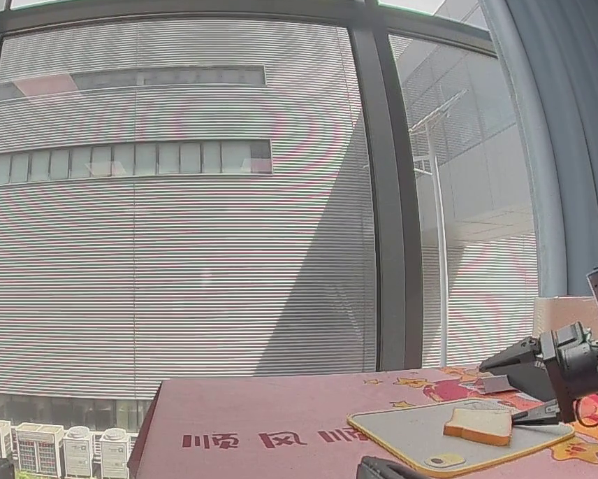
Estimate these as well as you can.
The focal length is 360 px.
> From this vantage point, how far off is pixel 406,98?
144.4 cm
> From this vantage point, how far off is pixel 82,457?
95.3 cm
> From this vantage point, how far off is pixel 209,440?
37.6 cm
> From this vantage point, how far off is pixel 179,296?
111.8 cm
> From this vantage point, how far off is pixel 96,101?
110.8 cm
